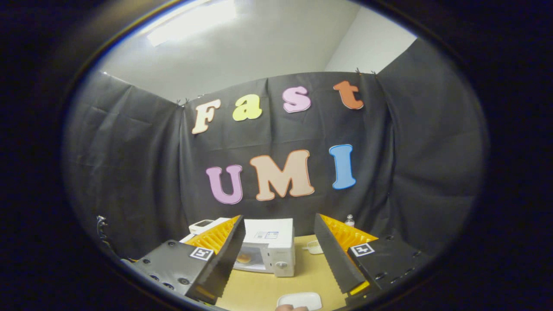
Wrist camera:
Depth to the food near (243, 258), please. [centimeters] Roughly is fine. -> 46 centimeters
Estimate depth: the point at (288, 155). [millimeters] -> 857 millimeters
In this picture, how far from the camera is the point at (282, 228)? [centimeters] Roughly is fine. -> 51 centimeters
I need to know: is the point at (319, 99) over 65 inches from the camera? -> No
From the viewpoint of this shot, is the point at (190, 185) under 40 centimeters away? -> No
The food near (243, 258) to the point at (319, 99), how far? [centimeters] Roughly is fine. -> 114 centimeters
